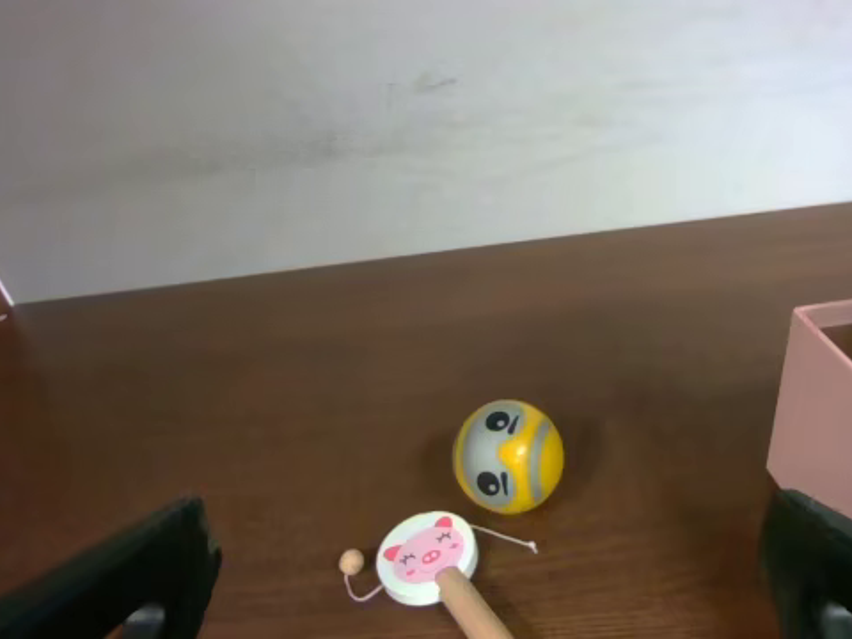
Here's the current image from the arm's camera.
[request] Moving right, would the wooden handle be retreating from the gripper?
[reply] No.
[request] Is it at most 30 centimetres in a straight line from the gripper's fingertips to the yellow face ball?
[reply] Yes.
[request] where is the pig-faced rattle drum @ [426, 552] relative to the yellow face ball @ [510, 442] in camera left/right, up/down, forward/back terms?
[reply] Left: 4 centimetres, then down: 5 centimetres, then forward: 0 centimetres.
